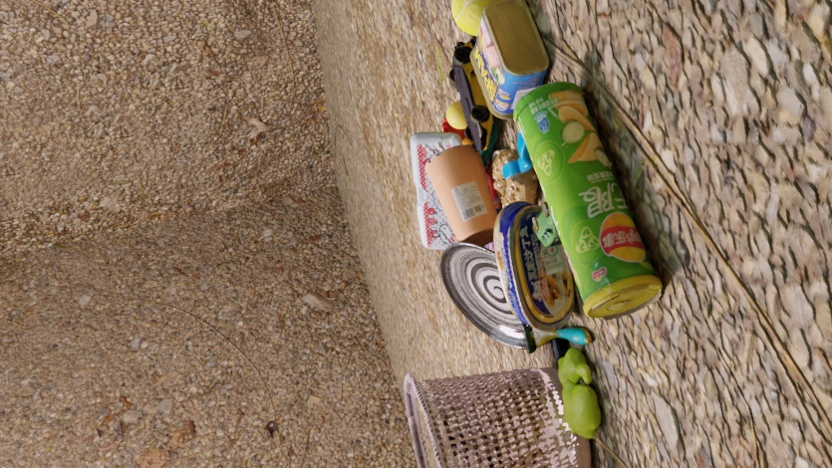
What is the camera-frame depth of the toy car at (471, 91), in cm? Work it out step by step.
Edge pixels: (456, 44), (487, 150)
True size across the view ≈ 14.5 cm
Apparent size = sqrt((487 - 456)^2 + (150 - 44)^2) = 110 px
Focal length ≈ 910 px
Depth = focal length * true size / apparent size = 910 * 14.5 / 110 = 120.0 cm
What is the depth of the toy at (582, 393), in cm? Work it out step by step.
Edge pixels: (574, 347), (585, 438)
True size across the view ≈ 10.6 cm
Apparent size = sqrt((585 - 574)^2 + (438 - 347)^2) = 92 px
Depth = focal length * true size / apparent size = 910 * 10.6 / 92 = 104.8 cm
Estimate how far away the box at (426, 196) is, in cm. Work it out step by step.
Edge pixels: (436, 132), (429, 249)
True size across the view ≈ 18.0 cm
Apparent size = sqrt((436 - 429)^2 + (249 - 132)^2) = 117 px
Depth = focal length * true size / apparent size = 910 * 18.0 / 117 = 140.0 cm
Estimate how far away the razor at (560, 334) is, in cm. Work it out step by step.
Edge pixels: (525, 338), (592, 340)
True size across the view ≈ 7.8 cm
Apparent size = sqrt((592 - 525)^2 + (340 - 338)^2) = 67 px
Depth = focal length * true size / apparent size = 910 * 7.8 / 67 = 105.9 cm
